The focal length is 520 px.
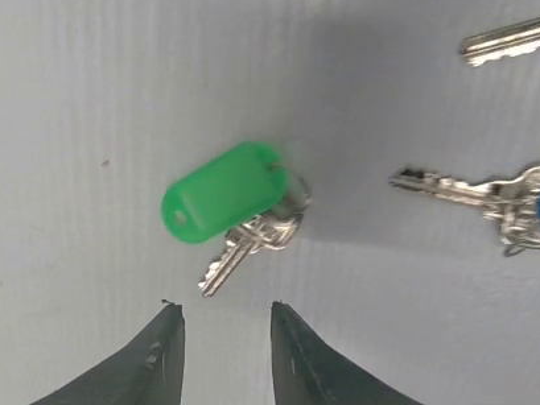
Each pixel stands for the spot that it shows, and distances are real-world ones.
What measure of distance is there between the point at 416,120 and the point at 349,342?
84 millimetres

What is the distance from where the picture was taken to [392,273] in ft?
0.577

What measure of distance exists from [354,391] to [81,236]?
0.148 m

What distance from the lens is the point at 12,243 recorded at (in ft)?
0.684

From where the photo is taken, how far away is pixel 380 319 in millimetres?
184

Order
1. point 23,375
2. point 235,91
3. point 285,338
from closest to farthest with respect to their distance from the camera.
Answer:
point 285,338 < point 235,91 < point 23,375

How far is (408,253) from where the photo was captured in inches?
6.77

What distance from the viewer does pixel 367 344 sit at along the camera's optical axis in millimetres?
189

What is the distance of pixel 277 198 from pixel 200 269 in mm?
46

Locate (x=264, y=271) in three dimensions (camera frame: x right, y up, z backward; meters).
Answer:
(-0.002, -0.025, -0.187)

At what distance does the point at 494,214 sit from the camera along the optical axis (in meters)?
0.161

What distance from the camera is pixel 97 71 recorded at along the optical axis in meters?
0.172

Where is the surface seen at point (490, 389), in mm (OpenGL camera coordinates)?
(79, -67, -185)

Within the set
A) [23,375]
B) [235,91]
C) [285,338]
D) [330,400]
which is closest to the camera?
[330,400]

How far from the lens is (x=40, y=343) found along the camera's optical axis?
229 millimetres

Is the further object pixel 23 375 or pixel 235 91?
pixel 23 375

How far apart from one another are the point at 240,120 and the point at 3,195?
0.105 meters

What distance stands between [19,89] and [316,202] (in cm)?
11.2

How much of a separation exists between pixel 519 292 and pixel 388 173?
0.189 feet

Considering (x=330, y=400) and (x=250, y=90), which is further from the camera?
(x=250, y=90)

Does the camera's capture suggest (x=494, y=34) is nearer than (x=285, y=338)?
No

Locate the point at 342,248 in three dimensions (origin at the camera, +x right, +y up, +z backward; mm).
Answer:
(24, -16, -176)

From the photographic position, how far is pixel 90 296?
21.0cm
